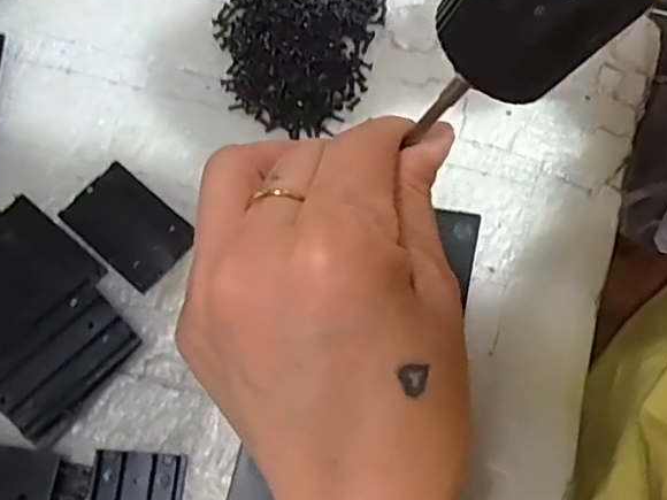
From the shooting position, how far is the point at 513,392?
0.263 meters

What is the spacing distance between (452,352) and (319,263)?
4.4cm

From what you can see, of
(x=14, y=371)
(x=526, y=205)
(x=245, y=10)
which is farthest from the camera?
(x=245, y=10)

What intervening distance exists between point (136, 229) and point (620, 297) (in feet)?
0.943

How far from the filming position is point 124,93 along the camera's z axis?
312 millimetres

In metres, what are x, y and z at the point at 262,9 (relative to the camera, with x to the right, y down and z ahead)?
(-0.034, -0.115, 0.318)

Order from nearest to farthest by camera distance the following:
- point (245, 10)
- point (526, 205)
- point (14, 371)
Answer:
1. point (14, 371)
2. point (526, 205)
3. point (245, 10)

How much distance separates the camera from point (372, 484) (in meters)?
0.154

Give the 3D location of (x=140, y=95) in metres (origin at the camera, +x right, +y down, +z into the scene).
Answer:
(-0.091, -0.072, 0.311)

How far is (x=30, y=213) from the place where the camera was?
0.954ft

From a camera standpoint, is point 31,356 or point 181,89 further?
point 181,89

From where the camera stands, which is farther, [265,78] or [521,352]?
[265,78]

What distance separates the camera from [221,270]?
0.153 meters

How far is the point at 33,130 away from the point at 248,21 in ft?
0.368

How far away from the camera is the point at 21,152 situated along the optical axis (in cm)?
30.1

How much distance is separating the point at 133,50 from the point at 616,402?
292 millimetres

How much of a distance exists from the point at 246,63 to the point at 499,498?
8.60 inches

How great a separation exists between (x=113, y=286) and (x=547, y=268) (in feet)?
0.606

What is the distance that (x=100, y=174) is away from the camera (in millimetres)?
298

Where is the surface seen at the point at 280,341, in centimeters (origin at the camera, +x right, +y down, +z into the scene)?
(-1.2, 2.1, 14.7)

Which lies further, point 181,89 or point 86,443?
point 181,89

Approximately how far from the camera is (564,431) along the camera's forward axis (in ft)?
0.852

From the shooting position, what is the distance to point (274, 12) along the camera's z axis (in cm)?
31.7
